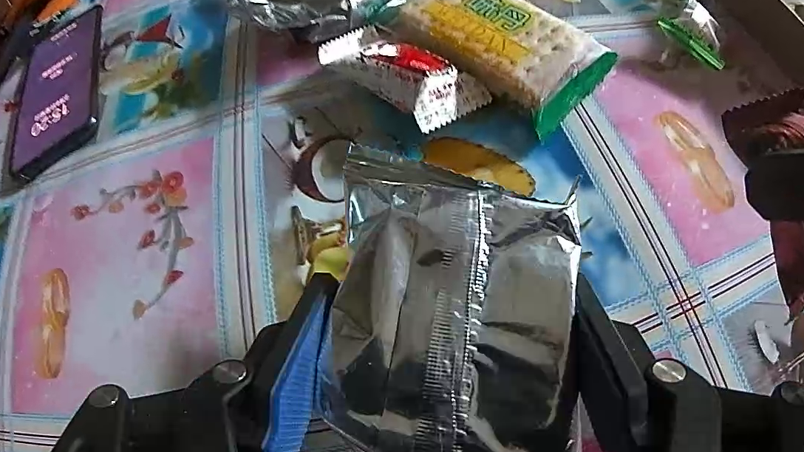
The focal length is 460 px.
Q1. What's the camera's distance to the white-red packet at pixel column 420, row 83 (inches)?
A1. 7.0 inches.

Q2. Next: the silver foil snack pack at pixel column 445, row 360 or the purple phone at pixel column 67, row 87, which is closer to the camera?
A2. The silver foil snack pack.

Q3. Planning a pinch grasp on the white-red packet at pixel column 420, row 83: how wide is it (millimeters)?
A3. 27 millimeters.

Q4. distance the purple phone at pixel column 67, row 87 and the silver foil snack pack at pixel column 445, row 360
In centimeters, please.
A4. 28.9 centimeters.

